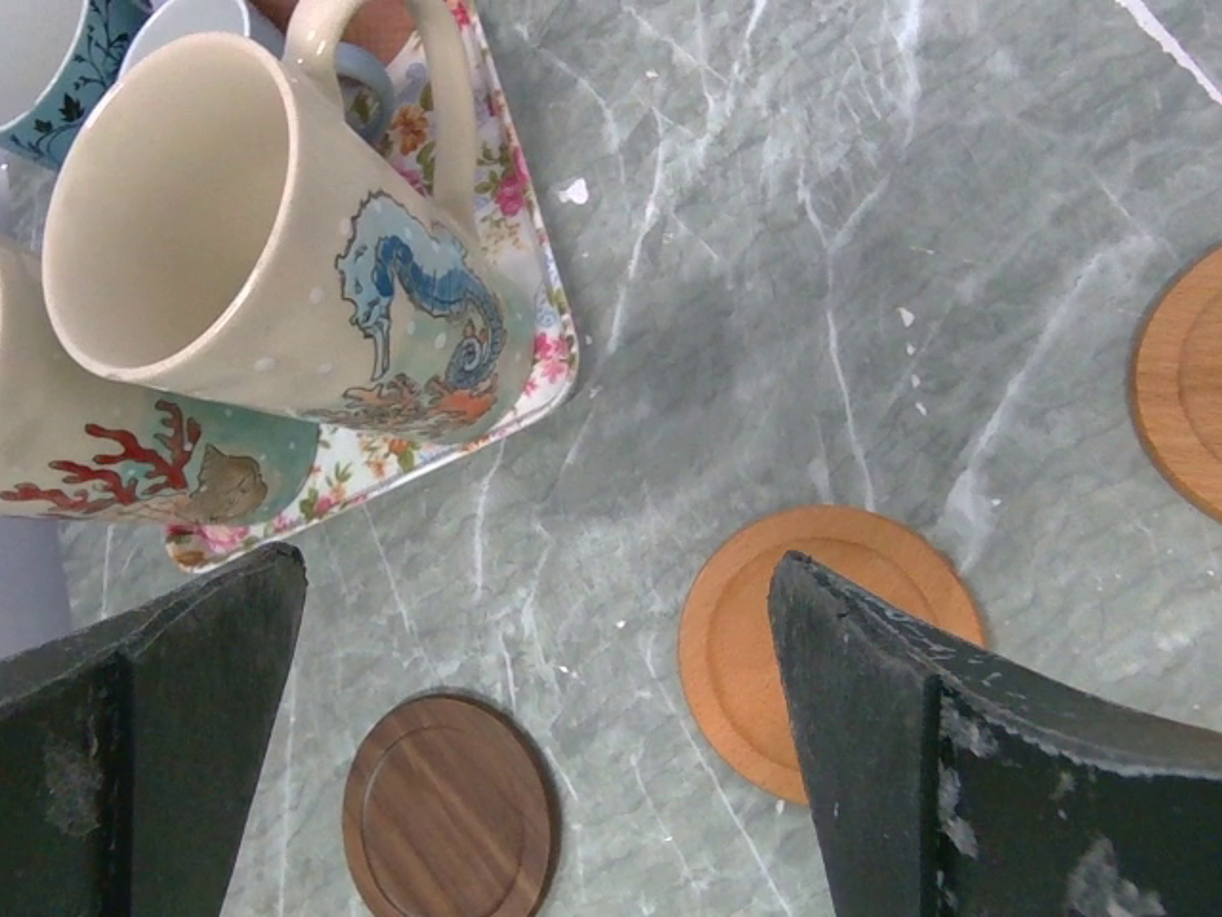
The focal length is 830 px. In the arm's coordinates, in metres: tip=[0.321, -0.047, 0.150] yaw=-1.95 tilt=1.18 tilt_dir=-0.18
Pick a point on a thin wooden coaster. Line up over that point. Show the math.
Thin wooden coaster: pixel (451, 831)
Going straight down, the gripper lands at: (722, 608)
Offset right in the image ≈ -0.102 m
Offset up in the image ≈ -0.076 m
Image right, in the arm's axes = (cos(yaw), sin(yaw)) = (cos(-1.95), sin(-1.95)) = (-0.370, -0.929)
Image up, in the arm's axes = (-sin(yaw), cos(yaw)) = (0.929, -0.370)
Move = offset right × image right + offset up × image up = -0.102 × (-0.370, -0.929) + (-0.076) × (0.929, -0.370) = (-0.033, 0.123) m
New position = tip + move = (0.321, -0.047) + (-0.033, 0.123) = (0.288, 0.076) m
Length of the move = √((-0.033)² + 0.123²) = 0.127 m
Lined up to begin with (within 0.02 m)? 0.127 ≥ 0.02, so no
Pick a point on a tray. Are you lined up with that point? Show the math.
Tray: pixel (367, 463)
Going straight down, the gripper lands at: (722, 608)
Offset right in the image ≈ -0.148 m
Offset up in the image ≈ 0.064 m
Image right, in the arm's axes = (cos(yaw), sin(yaw)) = (cos(-1.95), sin(-1.95)) = (-0.370, -0.929)
Image up, in the arm's axes = (-sin(yaw), cos(yaw)) = (0.929, -0.370)
Move = offset right × image right + offset up × image up = -0.148 × (-0.370, -0.929) + 0.064 × (0.929, -0.370) = (0.114, 0.114) m
New position = tip + move = (0.321, -0.047) + (0.114, 0.114) = (0.435, 0.067) m
Length of the move = √(0.114² + 0.114²) = 0.161 m
Lined up (within 0.02 m)? 0.161 ≥ 0.02, so no
